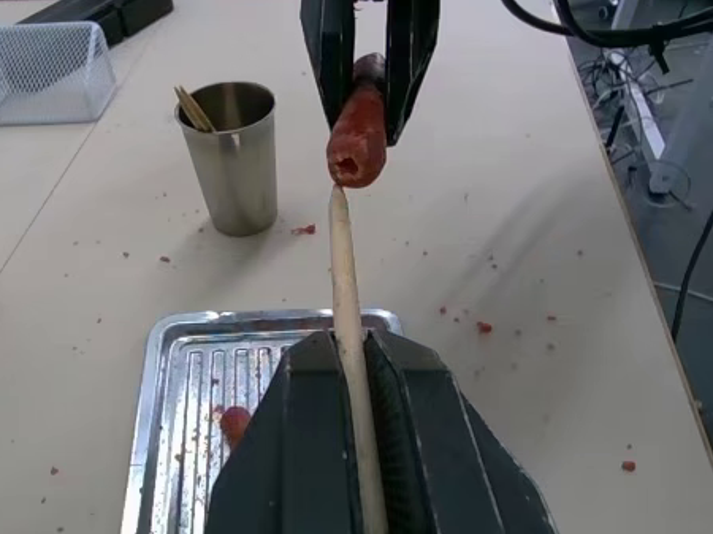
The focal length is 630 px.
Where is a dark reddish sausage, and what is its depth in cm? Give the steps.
Pixel: (358, 143)
Edges: (338, 121), (384, 121)
Size in pixels = 384 - 338 = 46 px
Physical size ≈ 1.2 cm
Depth = focal length * physical size / size in pixels = 630 * 1.2 / 46 = 16.4 cm
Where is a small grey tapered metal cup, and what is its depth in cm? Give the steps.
Pixel: (232, 159)
Edges: (224, 83), (227, 233)
Size in pixels = sqrt((227 - 224)^2 + (233 - 83)^2) = 150 px
Physical size ≈ 9.3 cm
Depth = focal length * physical size / size in pixels = 630 * 9.3 / 150 = 39.1 cm
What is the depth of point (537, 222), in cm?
38.9
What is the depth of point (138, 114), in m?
0.532
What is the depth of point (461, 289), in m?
0.354
